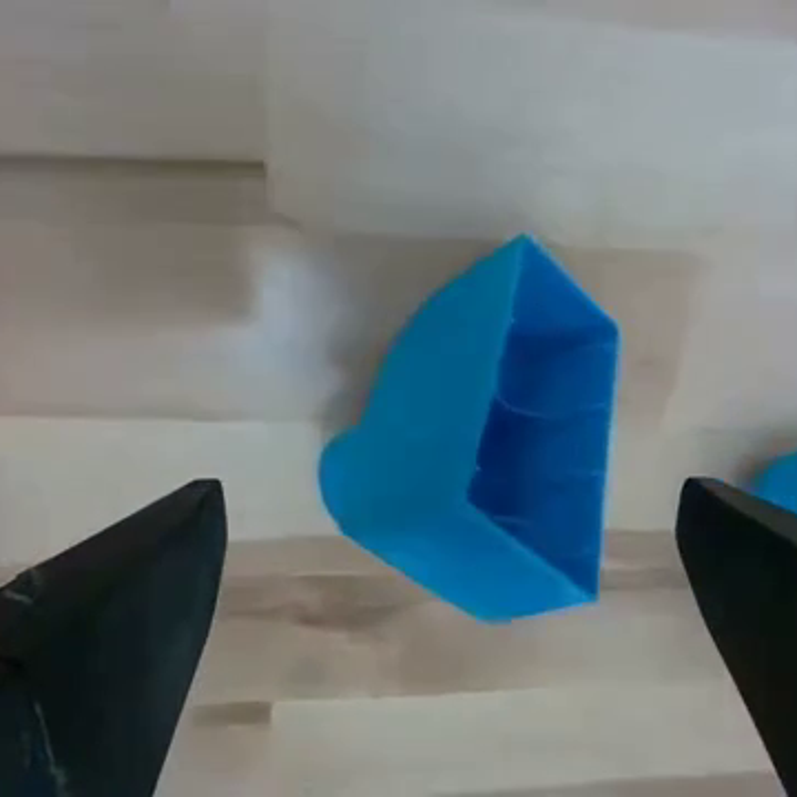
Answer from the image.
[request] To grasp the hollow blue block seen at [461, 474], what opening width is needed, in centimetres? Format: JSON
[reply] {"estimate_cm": 5}
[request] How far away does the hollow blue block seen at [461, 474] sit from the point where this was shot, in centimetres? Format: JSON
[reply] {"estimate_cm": 12}
